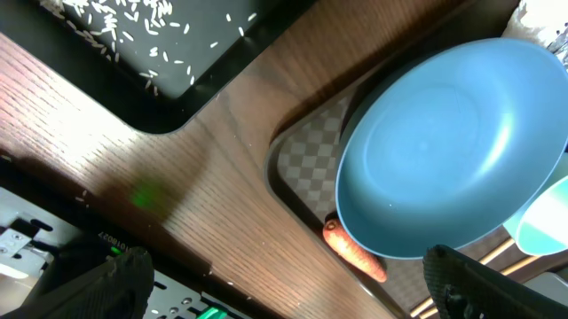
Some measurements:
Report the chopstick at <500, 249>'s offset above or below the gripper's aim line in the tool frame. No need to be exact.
Down by 0.20 m
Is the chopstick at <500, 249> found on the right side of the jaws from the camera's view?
Yes
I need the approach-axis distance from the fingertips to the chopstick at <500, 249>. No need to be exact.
Around 0.22 m
